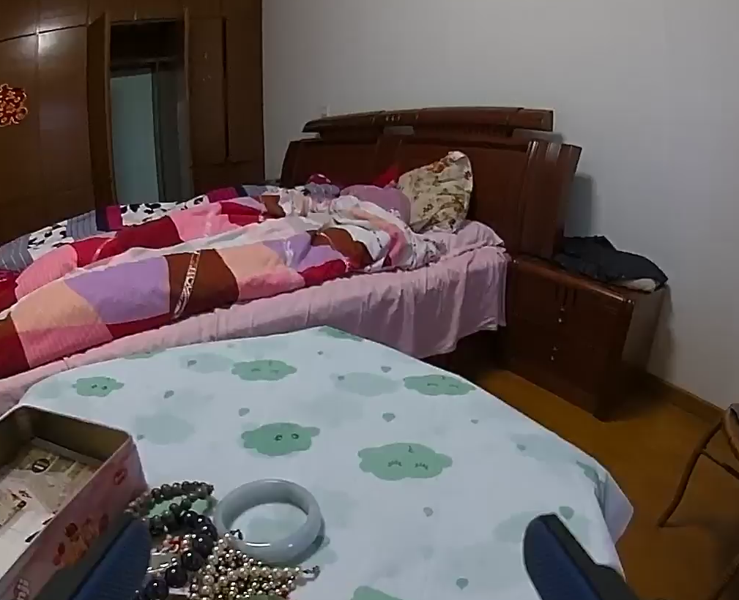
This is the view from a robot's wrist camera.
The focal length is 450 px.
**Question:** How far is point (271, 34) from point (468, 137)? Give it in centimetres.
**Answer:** 237 cm

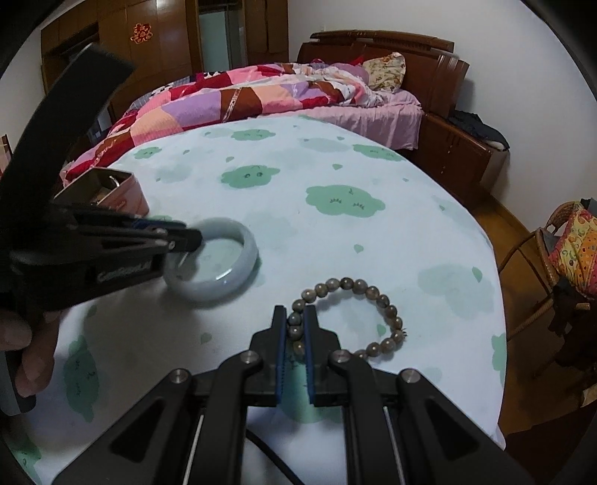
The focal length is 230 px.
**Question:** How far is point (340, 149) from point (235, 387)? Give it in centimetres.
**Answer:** 28 cm

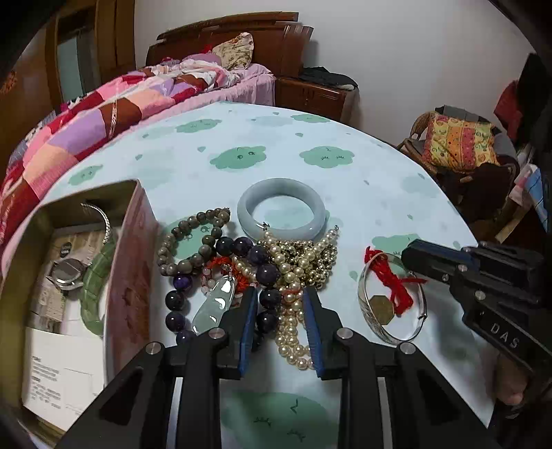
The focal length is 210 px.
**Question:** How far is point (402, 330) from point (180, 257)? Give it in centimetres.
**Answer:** 17 cm

